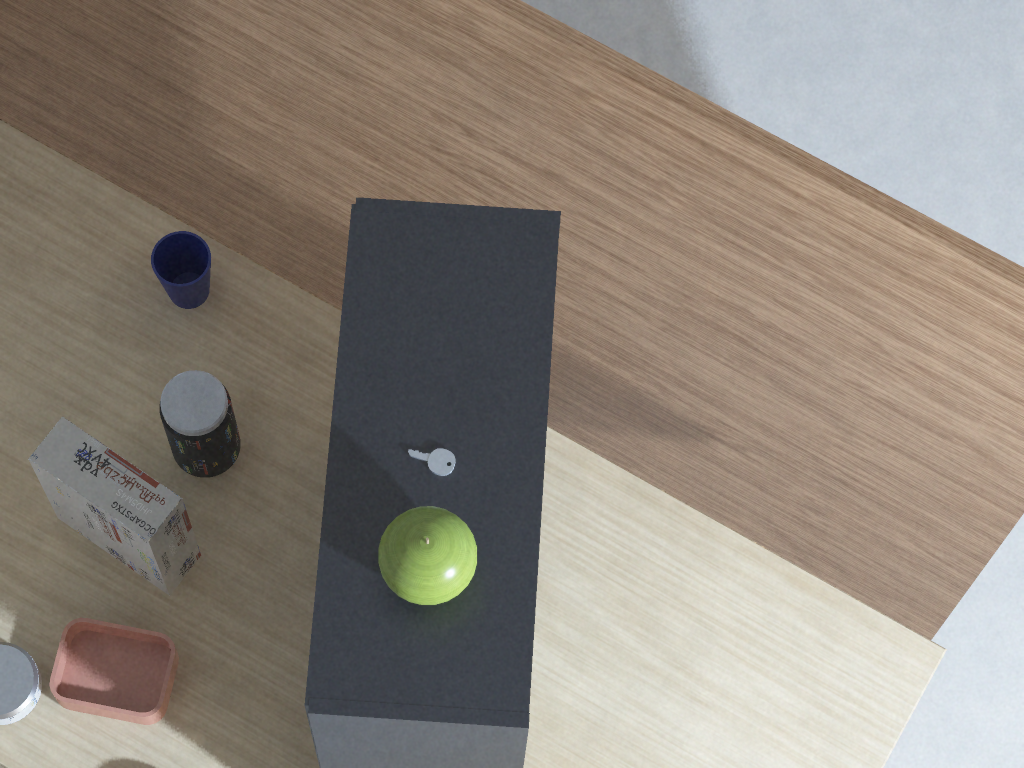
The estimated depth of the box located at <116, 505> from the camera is 8 ft.
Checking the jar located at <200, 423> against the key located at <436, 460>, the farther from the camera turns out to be the jar.
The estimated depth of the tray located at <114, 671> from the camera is 9 ft.
